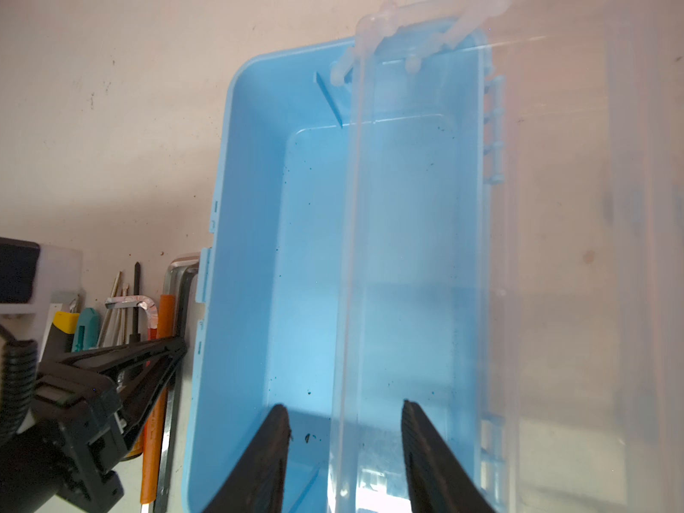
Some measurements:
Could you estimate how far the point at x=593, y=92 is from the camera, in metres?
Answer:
Somewhere near 0.189 metres.
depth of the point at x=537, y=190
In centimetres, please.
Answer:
Roughly 19.1 centimetres from the viewpoint.
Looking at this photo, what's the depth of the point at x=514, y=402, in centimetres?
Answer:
17.9 centimetres from the camera.
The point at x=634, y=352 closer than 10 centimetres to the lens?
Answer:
no
